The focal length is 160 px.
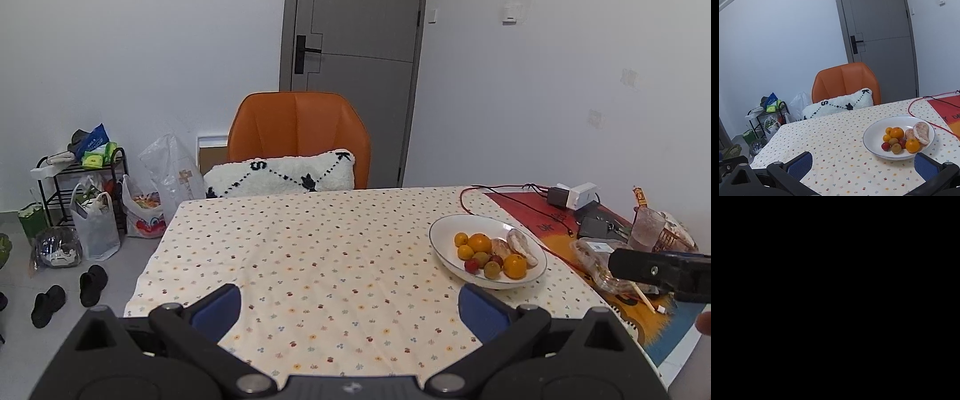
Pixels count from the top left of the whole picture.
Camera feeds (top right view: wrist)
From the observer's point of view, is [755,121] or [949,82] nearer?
[949,82]

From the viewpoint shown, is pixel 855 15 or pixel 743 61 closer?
pixel 855 15

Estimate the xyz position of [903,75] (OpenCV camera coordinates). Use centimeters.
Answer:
(83.5, -31.0, 199.0)

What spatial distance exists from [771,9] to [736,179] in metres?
2.383

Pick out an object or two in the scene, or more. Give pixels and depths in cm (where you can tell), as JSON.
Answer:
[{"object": "red cable", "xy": [939, 126]}, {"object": "white bowl", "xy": [875, 129], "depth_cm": 48.4}]

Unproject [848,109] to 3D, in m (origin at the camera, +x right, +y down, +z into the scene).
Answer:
(0.061, 0.072, 1.040)

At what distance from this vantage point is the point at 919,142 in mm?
364

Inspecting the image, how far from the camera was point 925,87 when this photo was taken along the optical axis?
5.755ft

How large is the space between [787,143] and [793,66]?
165.7 centimetres

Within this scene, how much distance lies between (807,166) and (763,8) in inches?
95.79

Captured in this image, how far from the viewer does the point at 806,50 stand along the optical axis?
6.569ft

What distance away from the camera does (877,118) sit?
605 millimetres

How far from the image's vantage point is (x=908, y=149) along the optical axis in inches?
14.30

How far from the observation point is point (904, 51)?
1882 millimetres

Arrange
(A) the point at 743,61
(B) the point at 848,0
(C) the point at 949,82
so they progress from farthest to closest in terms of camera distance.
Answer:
(A) the point at 743,61, (B) the point at 848,0, (C) the point at 949,82

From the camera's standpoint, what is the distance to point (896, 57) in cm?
192.1

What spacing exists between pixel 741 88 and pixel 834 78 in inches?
75.16

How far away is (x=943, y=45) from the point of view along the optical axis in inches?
44.78
